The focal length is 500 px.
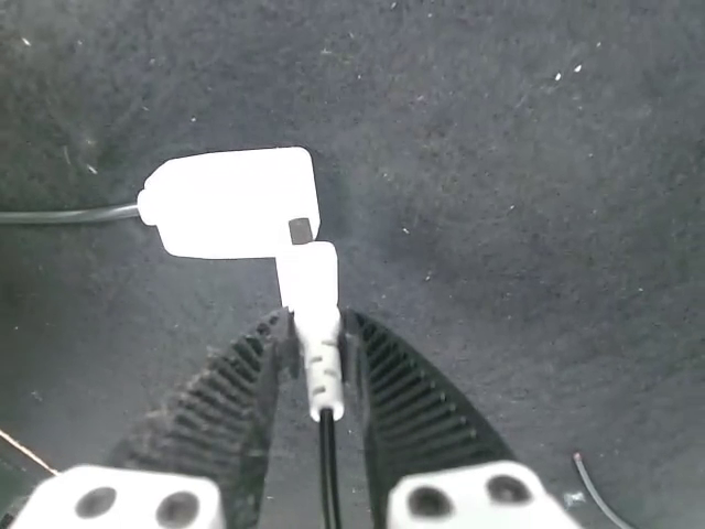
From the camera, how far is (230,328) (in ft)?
0.652

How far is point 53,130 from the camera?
162 millimetres

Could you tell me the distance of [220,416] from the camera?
0.305 feet

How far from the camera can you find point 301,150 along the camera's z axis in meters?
0.152

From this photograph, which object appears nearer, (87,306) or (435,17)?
(435,17)

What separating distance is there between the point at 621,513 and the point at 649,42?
8.43 inches

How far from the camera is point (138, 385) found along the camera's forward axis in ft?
0.716

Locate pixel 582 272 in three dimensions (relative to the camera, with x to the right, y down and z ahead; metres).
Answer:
(0.082, 0.006, 0.175)

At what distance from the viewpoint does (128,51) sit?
0.147 meters

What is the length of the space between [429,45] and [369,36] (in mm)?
17

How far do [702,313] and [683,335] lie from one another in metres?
0.011

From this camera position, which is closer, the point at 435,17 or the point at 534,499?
the point at 534,499

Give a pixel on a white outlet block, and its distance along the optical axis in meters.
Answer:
(229, 203), 0.149 meters

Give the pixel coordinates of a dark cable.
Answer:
[66, 216]

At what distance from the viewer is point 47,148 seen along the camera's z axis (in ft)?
0.542

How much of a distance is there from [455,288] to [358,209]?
0.047m

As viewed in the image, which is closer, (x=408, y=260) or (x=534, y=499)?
(x=534, y=499)

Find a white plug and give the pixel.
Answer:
(306, 277)

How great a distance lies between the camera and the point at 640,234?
0.166m

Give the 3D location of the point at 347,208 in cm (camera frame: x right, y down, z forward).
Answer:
(0.0, -1.6, 16.9)
